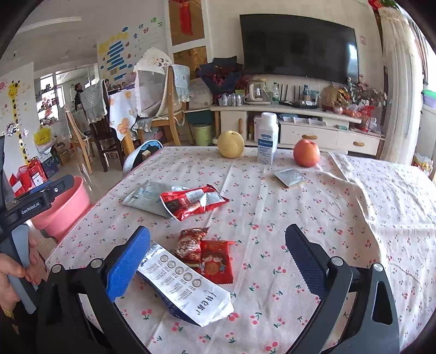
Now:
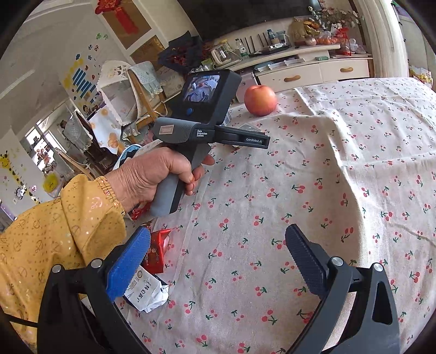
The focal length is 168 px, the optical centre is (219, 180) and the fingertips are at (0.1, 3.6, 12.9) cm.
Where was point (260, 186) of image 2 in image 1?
[311, 224]
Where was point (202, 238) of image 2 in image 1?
[265, 256]
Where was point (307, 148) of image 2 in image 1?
[342, 204]
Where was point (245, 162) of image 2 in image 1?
[296, 201]
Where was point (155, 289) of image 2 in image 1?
[224, 300]
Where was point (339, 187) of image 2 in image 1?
[364, 235]
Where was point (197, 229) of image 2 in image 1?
[259, 247]
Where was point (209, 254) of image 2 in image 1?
[274, 270]
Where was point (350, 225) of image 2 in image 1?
[370, 259]
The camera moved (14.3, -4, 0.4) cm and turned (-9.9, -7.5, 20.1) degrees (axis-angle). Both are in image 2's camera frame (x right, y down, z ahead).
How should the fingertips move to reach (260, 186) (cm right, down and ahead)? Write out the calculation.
Same point in image 1: (311, 224)
Lens distortion: too large to triangulate
Estimated depth ~ 22.9 cm
Right of the camera = (x - centre x) * depth / focal length = (260 - 219) * 22.9 / 168 = 5.6 cm
Down from the camera = (y - centre y) * depth / focal length = (186 - 180) * 22.9 / 168 = 0.8 cm
From the fingertips = (right, down, depth) - fingertips = (5.6, 0.8, 22.9) - (0.1, 3.6, 12.9) = (5.5, -2.8, 10.0) cm
If I closed now, would that point be between the fingertips? no
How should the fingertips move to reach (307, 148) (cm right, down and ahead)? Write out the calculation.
Same point in image 1: (342, 204)
Lens distortion: too large to triangulate
Estimated depth ~ 23.3 cm
Right of the camera ~ 13.7 cm
Down from the camera ~ -5.0 cm
From the fingertips = (right, down, depth) - fingertips = (13.7, -5.0, 23.3) - (0.1, 3.6, 12.9) = (13.6, -8.6, 10.4) cm
If I closed now, would that point be between the fingertips? no
